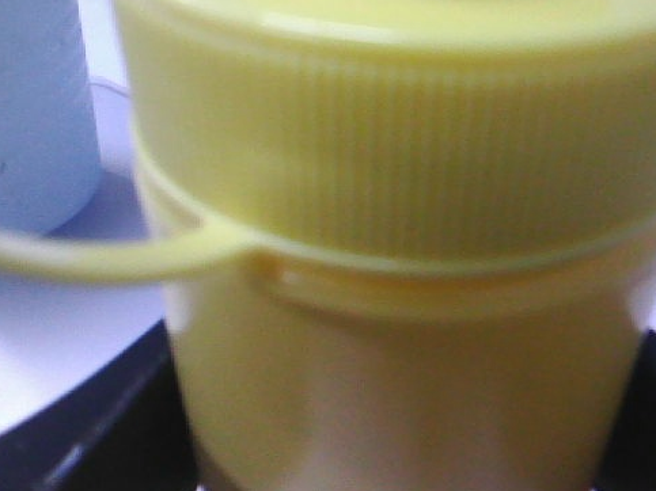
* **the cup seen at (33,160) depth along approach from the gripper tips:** 8.0 cm
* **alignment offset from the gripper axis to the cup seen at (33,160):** left 10.6 cm, then up 0.3 cm
